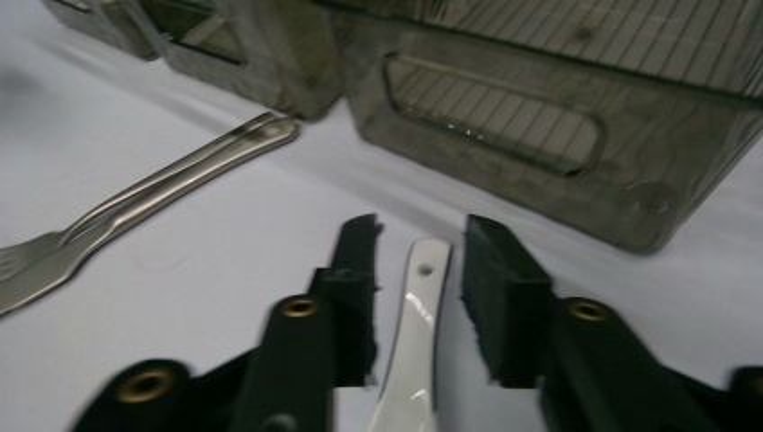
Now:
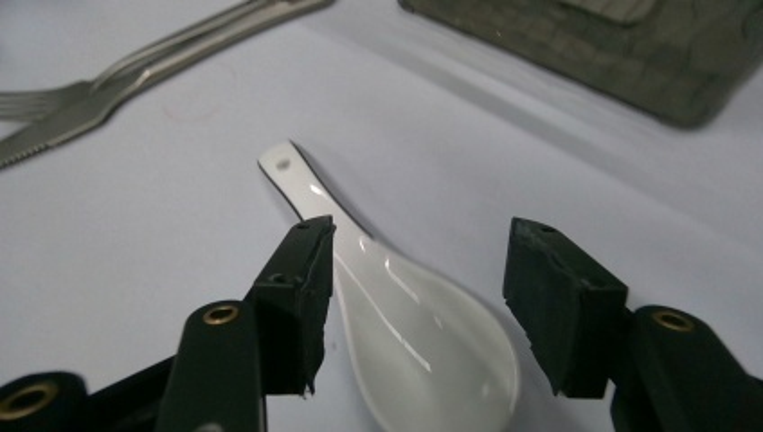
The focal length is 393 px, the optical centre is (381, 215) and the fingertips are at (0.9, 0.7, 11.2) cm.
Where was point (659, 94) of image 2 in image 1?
[611, 225]
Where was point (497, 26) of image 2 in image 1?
[451, 157]
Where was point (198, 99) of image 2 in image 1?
[169, 246]
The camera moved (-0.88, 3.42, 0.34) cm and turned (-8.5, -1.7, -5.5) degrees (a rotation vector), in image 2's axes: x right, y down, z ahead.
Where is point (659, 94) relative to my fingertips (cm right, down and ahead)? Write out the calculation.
In image 1: (611, 225)
Lens distortion: small
Corrected for the turn = (611, 225) rotated by (8.5, 1.7, 5.5) degrees = (628, 189)
Disparity in y = 189 - 94 = 95 px
Pixels from centre = 189 - 215 = -26 px
Depth = (focal length × move down - pixels from centre × move ahead) / disparity = (393 × 3.42 - (-26) × 0.34) / 95 = (1344.06 - (-8.84)) / 95 = 1352.9 / 95 = 14.2 cm
Right of the camera ≈ 10.2 cm
Down from the camera ≈ -4.4 cm
Offset = (right, down, depth) - fingertips = (10.2, -4.4, 14.2) - (0.9, 0.7, 11.2) = (9.3, -5.1, 3.0) cm
Between the fingers? no
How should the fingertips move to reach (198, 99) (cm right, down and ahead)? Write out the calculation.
In image 1: (169, 246)
Lens distortion: small
Corrected for the turn = (169, 246) rotated by (8.5, 1.7, 5.5) degrees = (184, 168)
Disparity in y = 168 - 99 = 69 px
Pixels from centre = 168 - 215 = -47 px
Depth = (focal length × move down - pixels from centre × move ahead) / disparity = (393 × 3.42 - (-47) × 0.34) / 69 = (1344.06 - (-15.98)) / 69 = 1360.04 / 69 = 19.7 cm
Right of the camera = (x - centre x) × depth / focal length = (198 - 381) × 19.7 / 393 = -9.2 cm
Down from the camera = (y - centre y) × depth / focal length = (99 - 215) × 19.7 / 393 = -5.8 cm
Offset = (right, down, depth) - fingertips = (-9.2, -5.8, 19.7) - (0.9, 0.7, 11.2) = (-10.1, -6.5, 8.5) cm
Between the fingers? no
